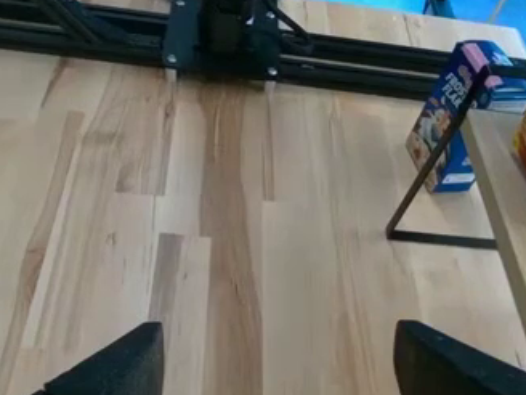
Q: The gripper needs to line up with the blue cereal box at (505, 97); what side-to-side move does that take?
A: Right: 20.7 cm.
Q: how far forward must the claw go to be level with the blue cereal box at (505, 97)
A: 34.0 cm.
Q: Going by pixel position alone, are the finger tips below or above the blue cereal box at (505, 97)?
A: Below.
